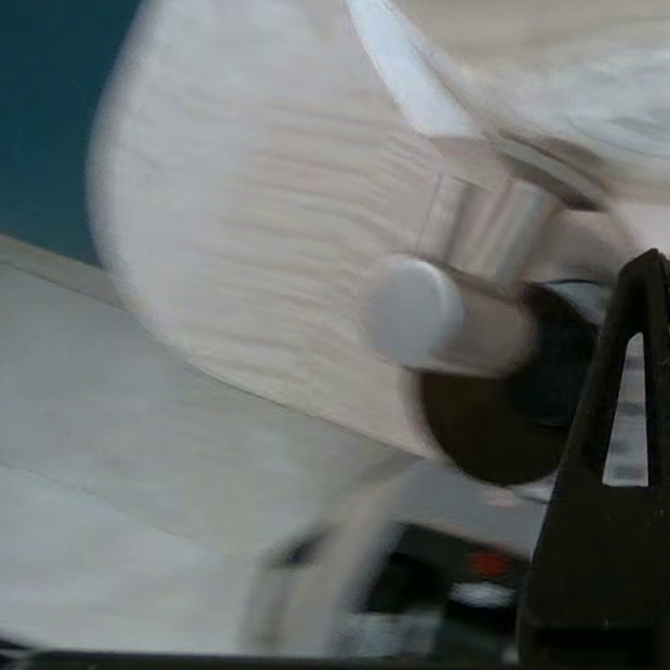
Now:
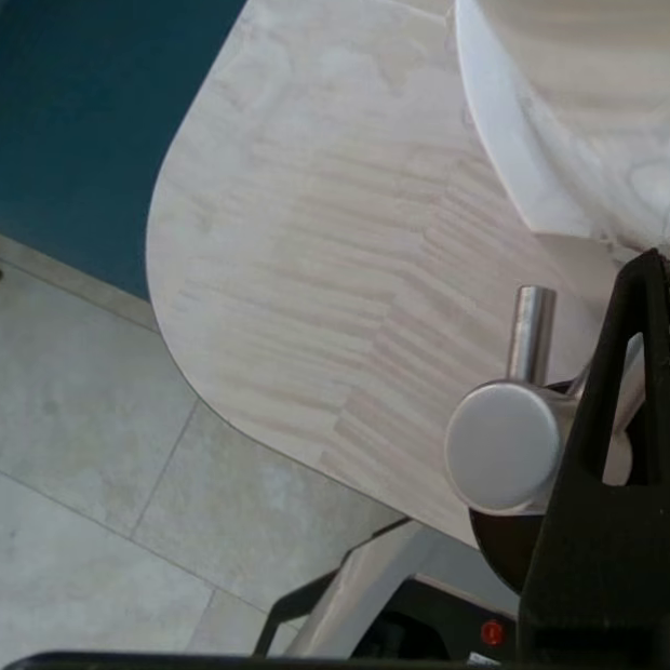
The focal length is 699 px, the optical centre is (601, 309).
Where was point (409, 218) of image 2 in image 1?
[352, 162]
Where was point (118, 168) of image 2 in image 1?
[72, 143]
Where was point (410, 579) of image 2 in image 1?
[409, 528]
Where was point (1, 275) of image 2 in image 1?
out of view
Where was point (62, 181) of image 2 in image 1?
[17, 161]
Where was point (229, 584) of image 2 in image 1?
[234, 546]
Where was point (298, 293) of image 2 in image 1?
[253, 242]
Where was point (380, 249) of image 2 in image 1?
[328, 193]
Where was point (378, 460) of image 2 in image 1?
[344, 392]
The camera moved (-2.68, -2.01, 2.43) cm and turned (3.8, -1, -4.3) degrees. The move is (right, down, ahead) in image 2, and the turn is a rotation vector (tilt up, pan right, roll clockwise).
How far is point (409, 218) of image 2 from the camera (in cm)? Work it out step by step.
Same point in image 1: (352, 162)
Lens distortion: small
With the camera's turn undone = (352, 162) rotated by (-3.8, 1, 4.3) degrees = (378, 193)
Shift in x = 378 − 409 = -31 px
Pixels from centre = 378 − 601 = -223 px
Depth = (focal length × move right − pixels from centre × move ahead) / shift = (699 × (-2.68) − (-223) × 2.43) / (-31) = (-1873.32 − (-541.89)) / (-31) = -1331.43 / (-31) = 42.9 cm
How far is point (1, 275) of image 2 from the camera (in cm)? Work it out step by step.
Same point in image 1: out of view, so can't triangulate
Depth ≈ 143.7 cm
